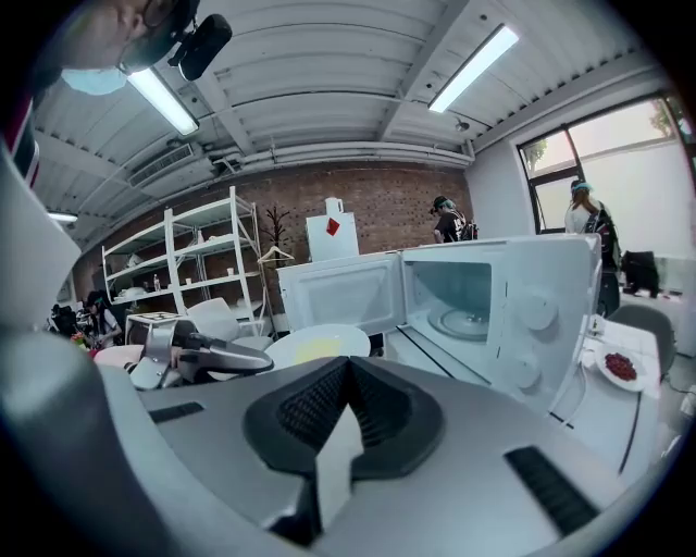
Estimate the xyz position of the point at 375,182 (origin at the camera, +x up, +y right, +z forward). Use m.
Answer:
(1.396, 0.432, 2.233)

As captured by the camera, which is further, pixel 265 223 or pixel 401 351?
pixel 265 223

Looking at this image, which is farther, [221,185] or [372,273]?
[221,185]

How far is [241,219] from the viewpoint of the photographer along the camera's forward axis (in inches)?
77.31

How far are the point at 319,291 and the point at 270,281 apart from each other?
1.956m

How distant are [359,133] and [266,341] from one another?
287.4 cm

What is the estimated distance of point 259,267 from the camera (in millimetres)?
2059

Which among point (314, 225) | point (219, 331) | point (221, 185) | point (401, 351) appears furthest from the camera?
point (221, 185)

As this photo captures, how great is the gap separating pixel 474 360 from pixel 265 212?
249.4 centimetres

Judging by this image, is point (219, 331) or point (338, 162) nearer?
point (219, 331)

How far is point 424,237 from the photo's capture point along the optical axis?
7.972 ft

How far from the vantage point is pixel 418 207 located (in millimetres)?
2364

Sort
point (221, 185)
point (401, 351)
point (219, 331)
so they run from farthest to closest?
point (221, 185) > point (219, 331) > point (401, 351)

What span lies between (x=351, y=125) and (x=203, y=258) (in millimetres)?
2777

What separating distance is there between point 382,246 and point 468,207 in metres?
1.940

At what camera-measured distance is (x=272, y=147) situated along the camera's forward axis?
1.578 metres

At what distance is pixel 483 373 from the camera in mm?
194

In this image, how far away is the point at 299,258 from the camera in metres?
2.185

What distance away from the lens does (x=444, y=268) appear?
0.485 m

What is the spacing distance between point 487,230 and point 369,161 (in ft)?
7.758

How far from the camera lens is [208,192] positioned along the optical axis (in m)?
1.855

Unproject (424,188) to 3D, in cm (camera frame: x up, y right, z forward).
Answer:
(142.4, 127.7, 235.1)

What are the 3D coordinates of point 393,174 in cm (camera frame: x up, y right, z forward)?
(157.0, 72.0, 225.8)
